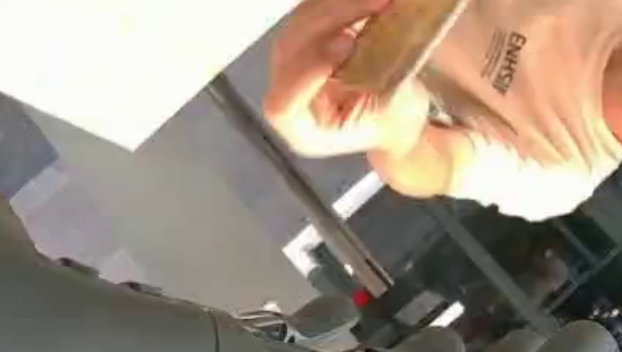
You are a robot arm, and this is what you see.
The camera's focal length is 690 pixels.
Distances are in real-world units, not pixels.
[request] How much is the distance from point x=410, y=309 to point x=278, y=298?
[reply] ~205 mm
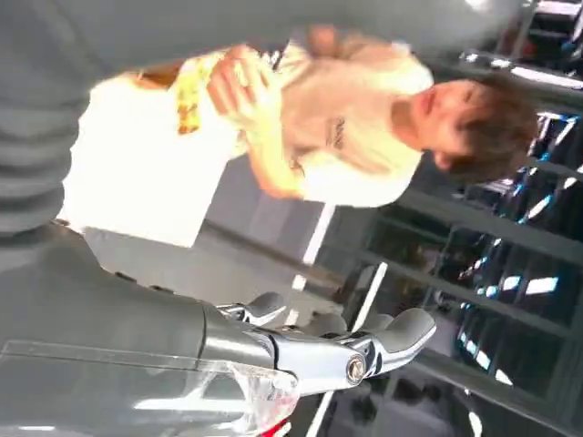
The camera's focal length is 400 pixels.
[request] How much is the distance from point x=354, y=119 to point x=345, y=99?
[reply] ~51 mm
